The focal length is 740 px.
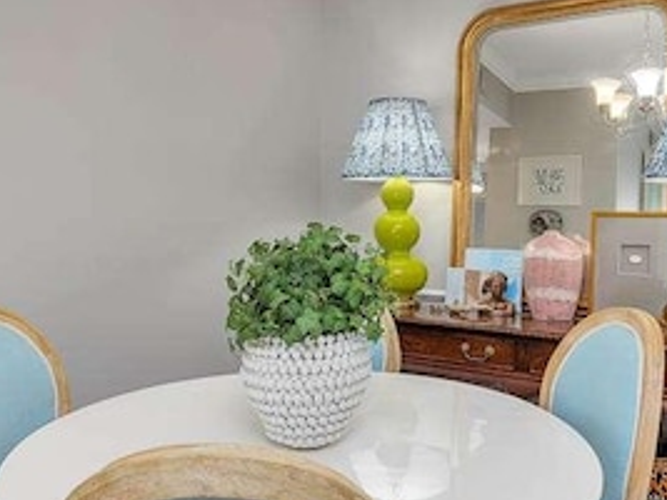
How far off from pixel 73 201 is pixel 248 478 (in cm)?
186

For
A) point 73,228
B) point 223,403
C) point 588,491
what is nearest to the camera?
point 588,491

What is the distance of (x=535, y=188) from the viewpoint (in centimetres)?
276

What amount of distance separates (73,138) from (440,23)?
153 centimetres

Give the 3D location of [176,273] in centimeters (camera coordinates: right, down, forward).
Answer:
(-58, 9, 278)

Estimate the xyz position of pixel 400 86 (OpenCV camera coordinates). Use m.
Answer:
(0.30, -0.70, 3.16)

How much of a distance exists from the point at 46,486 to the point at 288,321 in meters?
0.49

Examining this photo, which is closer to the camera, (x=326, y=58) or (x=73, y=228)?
(x=73, y=228)

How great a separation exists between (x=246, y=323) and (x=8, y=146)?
1.20 meters

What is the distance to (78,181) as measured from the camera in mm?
2401

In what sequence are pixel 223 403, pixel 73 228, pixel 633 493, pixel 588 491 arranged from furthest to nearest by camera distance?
pixel 73 228 → pixel 223 403 → pixel 633 493 → pixel 588 491

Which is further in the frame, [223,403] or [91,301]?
[91,301]

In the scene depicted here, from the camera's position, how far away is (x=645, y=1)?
250cm

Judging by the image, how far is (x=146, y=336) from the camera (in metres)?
2.67

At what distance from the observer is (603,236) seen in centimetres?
253

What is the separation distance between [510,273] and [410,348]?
45 cm

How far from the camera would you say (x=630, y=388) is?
5.01 ft

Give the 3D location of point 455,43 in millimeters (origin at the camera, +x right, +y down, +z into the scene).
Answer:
(503, -838, 2977)

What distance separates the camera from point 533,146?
2768 millimetres

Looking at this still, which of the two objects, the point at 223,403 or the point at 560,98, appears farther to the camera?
the point at 560,98

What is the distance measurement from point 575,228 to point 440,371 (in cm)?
73

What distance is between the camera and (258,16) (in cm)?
307

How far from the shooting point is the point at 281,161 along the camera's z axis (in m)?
3.22
